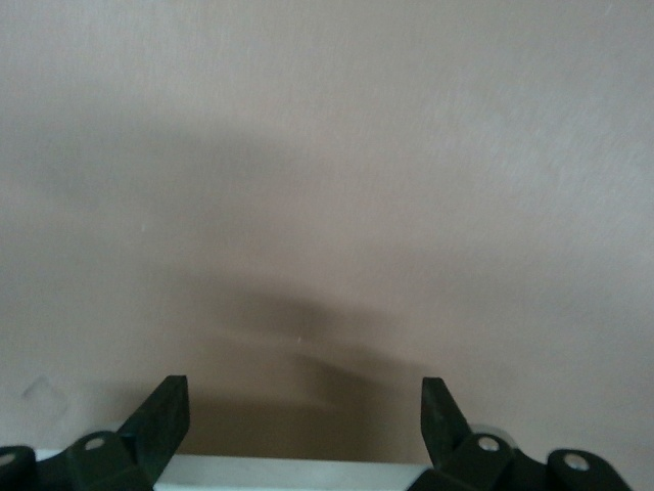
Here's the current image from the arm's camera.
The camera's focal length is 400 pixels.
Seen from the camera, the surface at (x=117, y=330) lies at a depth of 21 cm.
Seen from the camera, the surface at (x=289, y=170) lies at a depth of 19 cm.
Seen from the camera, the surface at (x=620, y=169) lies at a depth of 18 cm.
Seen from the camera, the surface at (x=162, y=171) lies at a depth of 19 cm.
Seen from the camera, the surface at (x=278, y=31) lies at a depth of 17 cm.
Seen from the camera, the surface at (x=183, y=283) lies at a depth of 20 cm.
